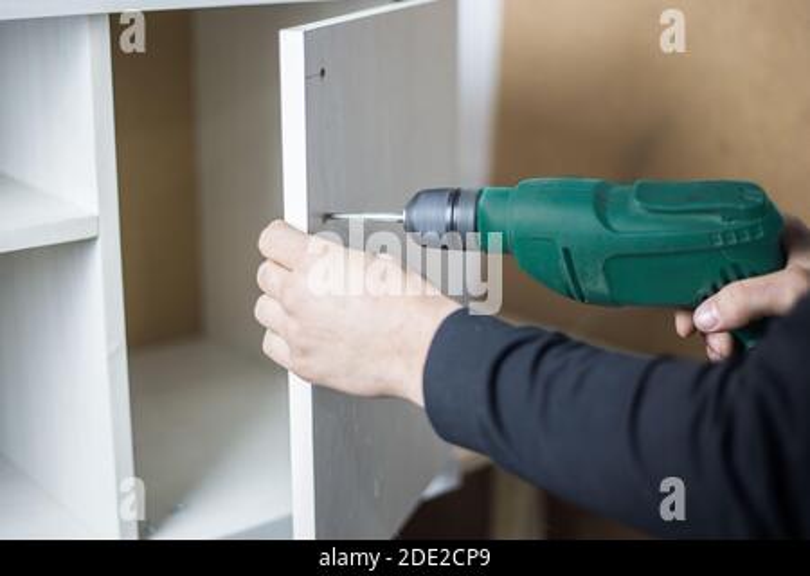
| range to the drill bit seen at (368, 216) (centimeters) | 128.4 |
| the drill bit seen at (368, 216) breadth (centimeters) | 0.5 |
